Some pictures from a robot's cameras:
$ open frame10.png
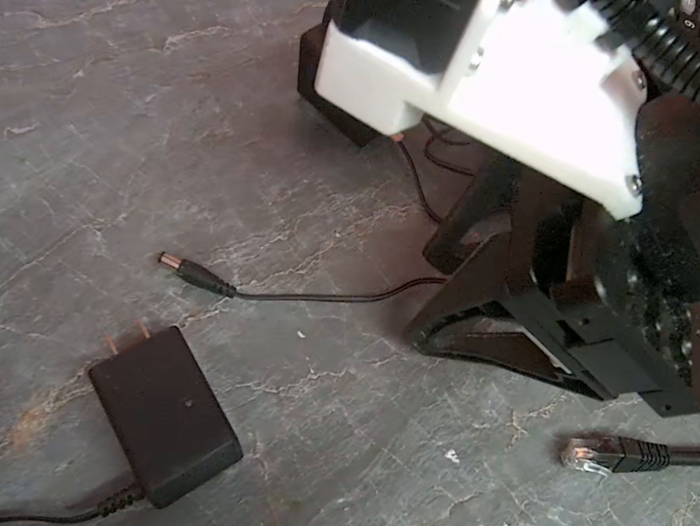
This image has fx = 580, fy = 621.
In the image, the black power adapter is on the left.
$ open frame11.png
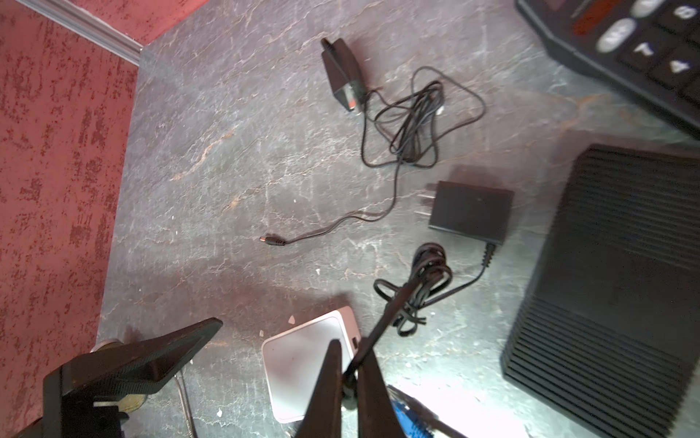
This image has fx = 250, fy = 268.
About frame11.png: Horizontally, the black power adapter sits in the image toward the right.
